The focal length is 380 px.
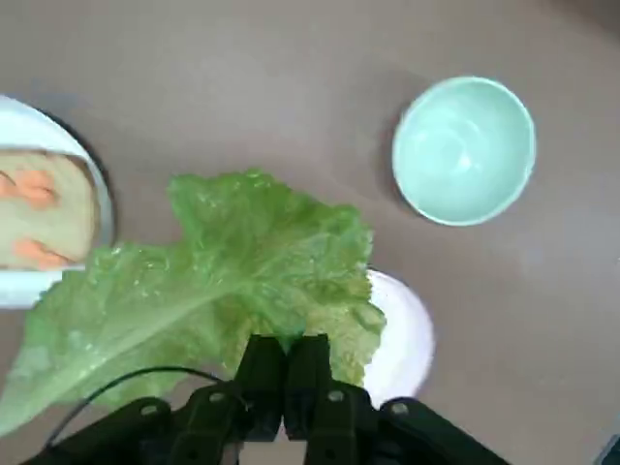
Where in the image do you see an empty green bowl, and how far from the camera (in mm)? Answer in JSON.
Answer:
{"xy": [463, 151], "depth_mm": 351}

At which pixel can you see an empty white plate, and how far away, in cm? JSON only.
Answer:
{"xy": [407, 333], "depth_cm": 39.1}

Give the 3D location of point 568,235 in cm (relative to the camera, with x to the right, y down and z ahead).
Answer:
(26.9, -0.1, 39.1)

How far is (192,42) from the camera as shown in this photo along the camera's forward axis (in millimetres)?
321

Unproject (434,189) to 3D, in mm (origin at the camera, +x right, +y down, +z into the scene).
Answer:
(114, -44, 352)

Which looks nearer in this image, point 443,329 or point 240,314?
point 240,314

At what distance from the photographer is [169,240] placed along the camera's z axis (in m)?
0.359

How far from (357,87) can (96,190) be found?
0.249 m

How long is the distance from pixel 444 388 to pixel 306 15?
0.409 metres

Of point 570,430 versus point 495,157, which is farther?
point 570,430

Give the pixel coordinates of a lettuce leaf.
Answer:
(212, 290)

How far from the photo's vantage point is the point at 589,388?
0.440m

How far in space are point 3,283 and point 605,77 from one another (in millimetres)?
602

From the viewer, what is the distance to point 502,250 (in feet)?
1.276

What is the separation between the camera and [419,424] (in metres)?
0.091

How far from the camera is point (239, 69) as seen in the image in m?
0.329

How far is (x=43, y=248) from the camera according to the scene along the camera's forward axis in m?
0.326

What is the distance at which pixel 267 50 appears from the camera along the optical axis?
1.073 feet

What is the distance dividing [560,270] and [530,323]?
0.215 feet

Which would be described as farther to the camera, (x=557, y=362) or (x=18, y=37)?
(x=557, y=362)
